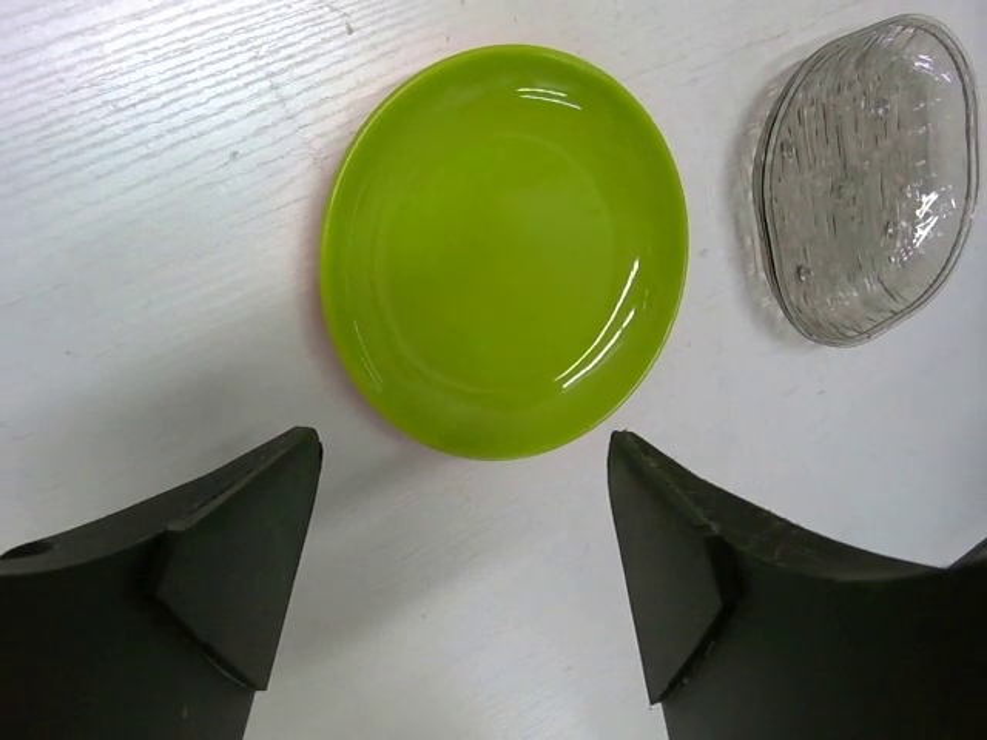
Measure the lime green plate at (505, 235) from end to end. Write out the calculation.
True span ≈ 15.2 cm
Endpoints: (504, 47), (504, 457)
Span in pixels = 457 − 47 = 410 px
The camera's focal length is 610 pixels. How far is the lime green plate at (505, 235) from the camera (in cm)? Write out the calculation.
Depth = focal length × true span ÷ span in pixels = 610 × 15.2 ÷ 410 = 22.6 cm
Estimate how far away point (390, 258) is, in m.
0.220
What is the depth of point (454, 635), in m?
0.279
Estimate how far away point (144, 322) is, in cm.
20.1
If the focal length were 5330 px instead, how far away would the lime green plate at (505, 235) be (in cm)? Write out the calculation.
Depth = focal length × true span ÷ span in pixels = 5330 × 15.2 ÷ 410 = 197.6 cm
